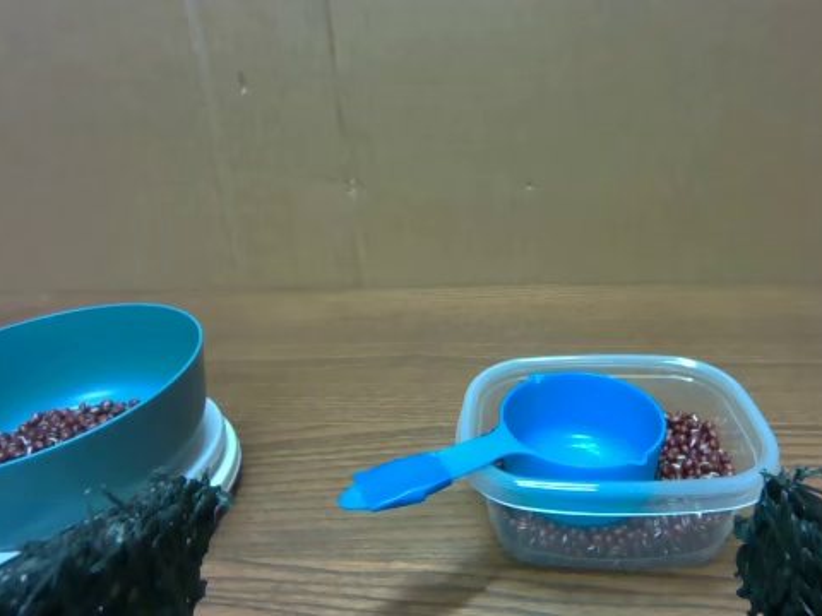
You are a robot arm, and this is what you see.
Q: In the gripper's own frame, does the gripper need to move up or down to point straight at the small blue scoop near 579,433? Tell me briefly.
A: Shift down.
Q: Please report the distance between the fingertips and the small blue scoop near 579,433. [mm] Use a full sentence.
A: Distance from the claw tips to the small blue scoop near 579,433 is estimated at 248 mm.
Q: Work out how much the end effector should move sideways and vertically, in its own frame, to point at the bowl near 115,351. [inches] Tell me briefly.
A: Go 10.0 in to the left and 4.5 in down.
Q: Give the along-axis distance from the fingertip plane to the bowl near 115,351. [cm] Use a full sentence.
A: Measured along the approach axis, the fingertips are short of the bowl near 115,351 by 25.6 cm.
